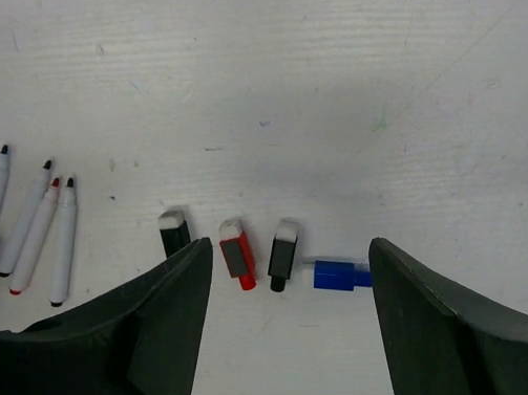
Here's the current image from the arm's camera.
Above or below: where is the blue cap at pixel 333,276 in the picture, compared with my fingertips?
In the picture, the blue cap at pixel 333,276 is below the fingertips.
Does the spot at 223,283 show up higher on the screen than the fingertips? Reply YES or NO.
NO.
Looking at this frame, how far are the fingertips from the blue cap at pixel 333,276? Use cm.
Around 9.2 centimeters, I'd say.
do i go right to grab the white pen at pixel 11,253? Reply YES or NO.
NO
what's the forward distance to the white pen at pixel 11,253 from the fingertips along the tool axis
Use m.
I'd say 0.047 meters.
